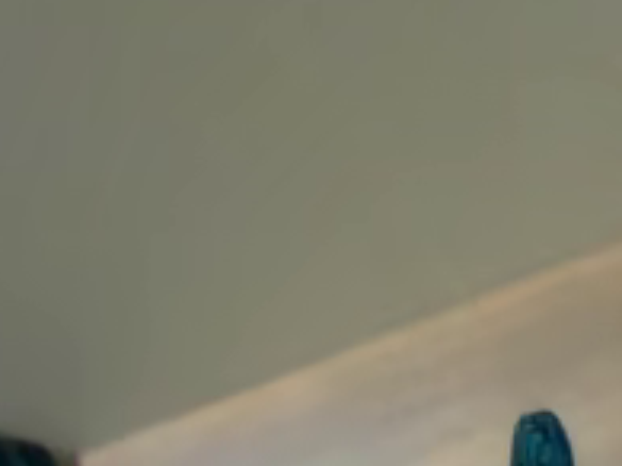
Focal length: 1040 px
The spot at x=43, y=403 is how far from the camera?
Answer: 0.975 m
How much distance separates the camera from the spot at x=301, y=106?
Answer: 0.726 m
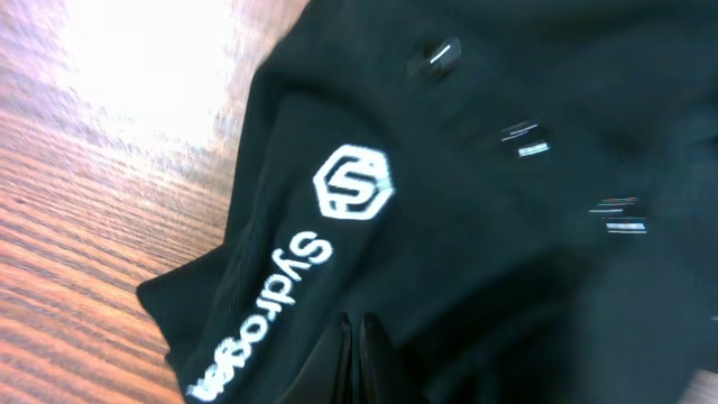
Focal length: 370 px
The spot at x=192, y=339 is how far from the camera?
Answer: 0.137 m
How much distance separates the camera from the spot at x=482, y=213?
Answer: 0.123 m
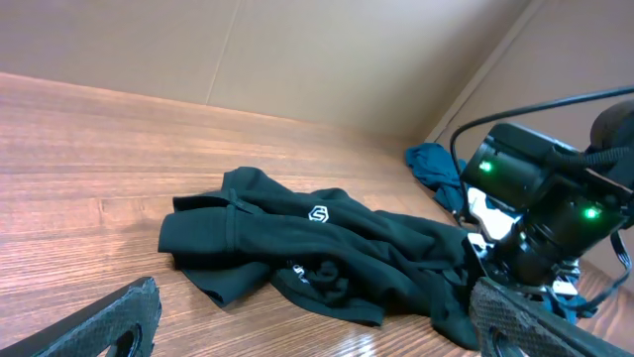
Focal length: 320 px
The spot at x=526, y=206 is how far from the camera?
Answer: 0.291 m
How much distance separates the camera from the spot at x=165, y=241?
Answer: 0.279 m
